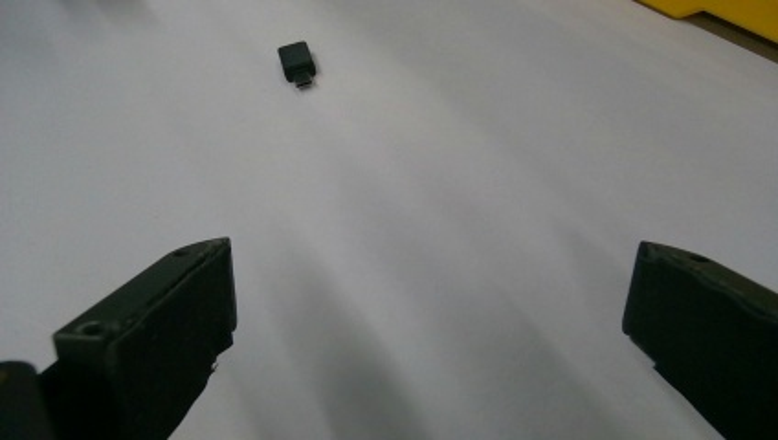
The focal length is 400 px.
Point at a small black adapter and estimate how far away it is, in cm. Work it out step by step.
Position in the image: (298, 65)
Edge pixels: (283, 69), (313, 62)
Size in the image = sqrt((313 - 283)**2 + (69 - 62)**2) = 31 px
Real size ~ 1.4 cm
Depth = focal length * real size / size in the image = 400 * 1.4 / 31 = 18.1 cm
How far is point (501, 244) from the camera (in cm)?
13.8
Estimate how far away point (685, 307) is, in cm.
7.3
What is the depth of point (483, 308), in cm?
12.7
